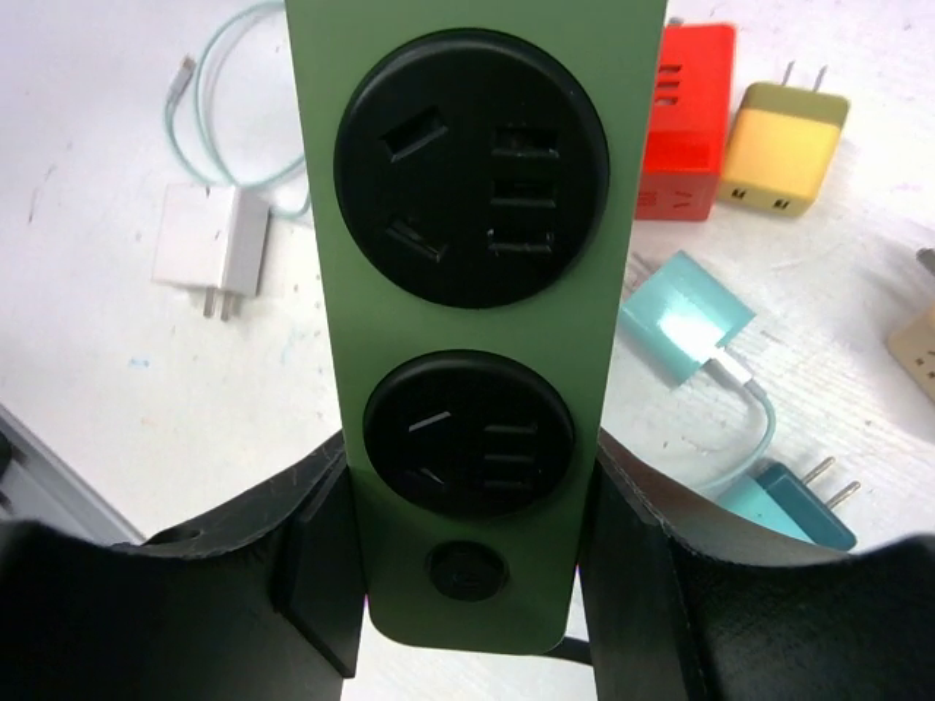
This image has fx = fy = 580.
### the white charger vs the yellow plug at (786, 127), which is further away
the white charger

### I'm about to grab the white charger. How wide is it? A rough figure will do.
56 mm

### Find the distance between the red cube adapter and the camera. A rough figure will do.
212 mm

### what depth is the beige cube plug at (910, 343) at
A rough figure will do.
232 mm

